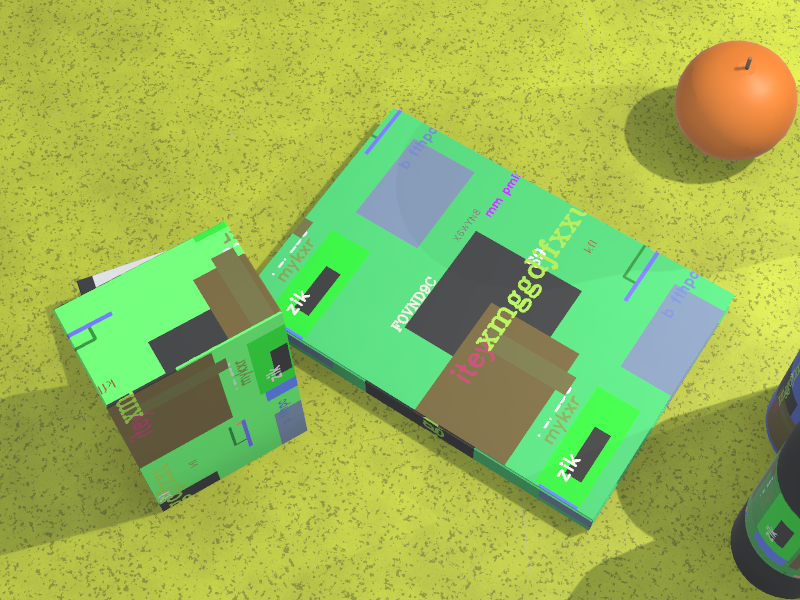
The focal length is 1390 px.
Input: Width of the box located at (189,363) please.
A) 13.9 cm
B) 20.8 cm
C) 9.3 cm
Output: C) 9.3 cm
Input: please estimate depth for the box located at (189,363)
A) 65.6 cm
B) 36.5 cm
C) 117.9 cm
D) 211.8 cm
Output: A) 65.6 cm
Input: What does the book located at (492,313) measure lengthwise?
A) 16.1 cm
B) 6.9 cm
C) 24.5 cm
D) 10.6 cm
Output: C) 24.5 cm
